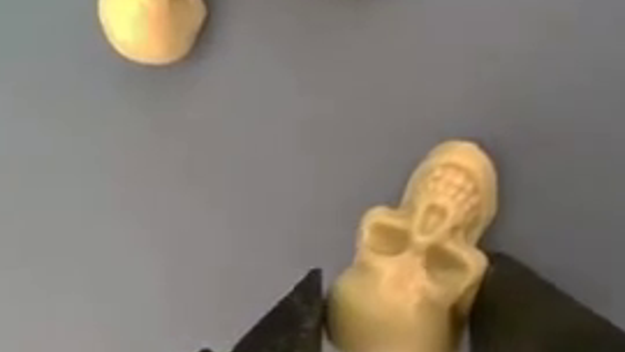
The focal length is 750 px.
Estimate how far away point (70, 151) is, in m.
0.135
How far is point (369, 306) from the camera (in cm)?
9.4
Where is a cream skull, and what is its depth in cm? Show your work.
Pixel: (403, 290)
Endpoints: (357, 240), (477, 283)
Span in pixels = sqrt((477 - 357)^2 + (283 - 240)^2) = 127 px
Actual span: about 1.6 cm
Depth = focal length * actual span / span in pixels = 750 * 1.6 / 127 = 9.4 cm
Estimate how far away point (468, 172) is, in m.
0.099
